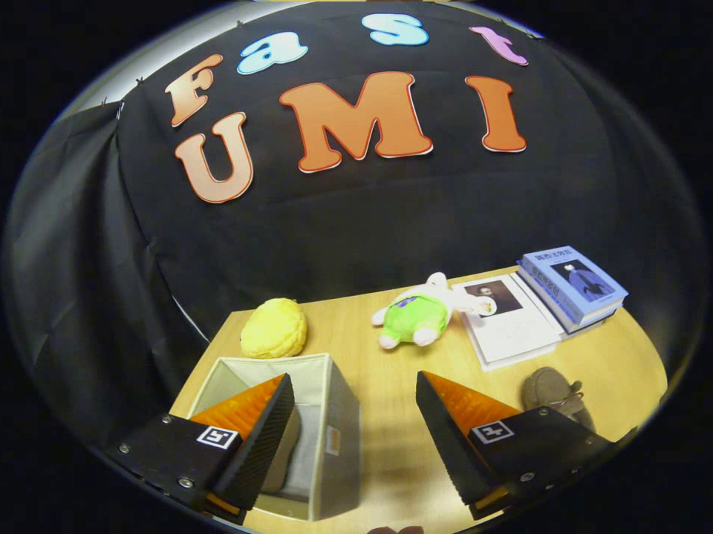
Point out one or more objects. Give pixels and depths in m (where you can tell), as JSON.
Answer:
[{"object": "tabletop", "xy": [384, 371], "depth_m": 0.418}, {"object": "grey fabric storage box", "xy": [317, 415]}]

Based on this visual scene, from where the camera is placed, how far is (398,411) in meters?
0.32

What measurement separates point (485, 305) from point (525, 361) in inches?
6.01

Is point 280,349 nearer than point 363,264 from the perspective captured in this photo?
Yes

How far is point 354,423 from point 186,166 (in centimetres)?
92.7

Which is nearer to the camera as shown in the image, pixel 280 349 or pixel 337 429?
pixel 337 429

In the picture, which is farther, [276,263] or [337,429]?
[276,263]

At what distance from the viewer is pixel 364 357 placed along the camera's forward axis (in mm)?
466

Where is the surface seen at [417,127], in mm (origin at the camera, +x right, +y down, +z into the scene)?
(158, -419, 521)

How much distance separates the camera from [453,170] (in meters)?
0.57

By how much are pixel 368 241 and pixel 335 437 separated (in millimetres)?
585

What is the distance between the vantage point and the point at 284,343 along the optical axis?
47.8 centimetres

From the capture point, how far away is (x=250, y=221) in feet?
2.30

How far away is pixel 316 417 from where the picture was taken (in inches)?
12.97

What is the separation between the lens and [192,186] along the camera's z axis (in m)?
0.65

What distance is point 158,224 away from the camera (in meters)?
0.72

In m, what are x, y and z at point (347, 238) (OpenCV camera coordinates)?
(-0.025, -0.096, 0.703)

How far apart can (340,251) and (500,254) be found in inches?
20.02
